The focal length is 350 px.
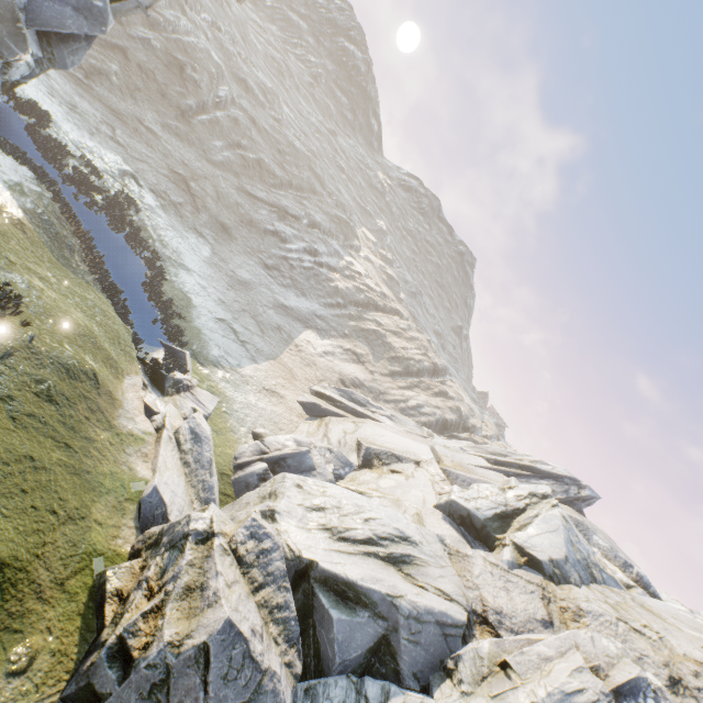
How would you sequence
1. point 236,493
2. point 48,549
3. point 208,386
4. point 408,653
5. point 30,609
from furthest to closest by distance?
point 208,386
point 236,493
point 408,653
point 48,549
point 30,609

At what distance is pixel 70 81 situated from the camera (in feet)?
66.6

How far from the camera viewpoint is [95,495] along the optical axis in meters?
6.65

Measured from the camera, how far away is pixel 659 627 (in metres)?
9.90

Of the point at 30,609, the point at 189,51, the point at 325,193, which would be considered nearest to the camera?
the point at 30,609

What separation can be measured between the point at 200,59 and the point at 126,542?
40878mm

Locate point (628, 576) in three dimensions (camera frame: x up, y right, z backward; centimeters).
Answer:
(-894, 1103, -1398)

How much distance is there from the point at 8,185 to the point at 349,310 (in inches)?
1106

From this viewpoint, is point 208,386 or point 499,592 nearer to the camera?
point 499,592

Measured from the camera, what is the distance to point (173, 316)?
15.3m

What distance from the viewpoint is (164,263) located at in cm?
1830

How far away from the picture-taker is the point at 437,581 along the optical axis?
9.48m

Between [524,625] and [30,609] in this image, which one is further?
[524,625]

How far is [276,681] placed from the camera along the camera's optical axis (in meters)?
5.13

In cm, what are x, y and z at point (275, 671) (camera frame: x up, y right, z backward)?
(-471, -112, -517)

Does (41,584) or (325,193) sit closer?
(41,584)

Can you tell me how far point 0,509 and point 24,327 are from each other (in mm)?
3524

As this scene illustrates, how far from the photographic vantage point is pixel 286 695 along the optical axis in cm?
528

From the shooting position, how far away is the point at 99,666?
4.60m

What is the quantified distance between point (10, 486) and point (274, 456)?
8370 millimetres

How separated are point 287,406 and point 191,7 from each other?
45.5 meters

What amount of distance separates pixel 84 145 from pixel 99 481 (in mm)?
19206

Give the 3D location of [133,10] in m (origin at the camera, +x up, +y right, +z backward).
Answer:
(11.36, -7.26, -11.71)
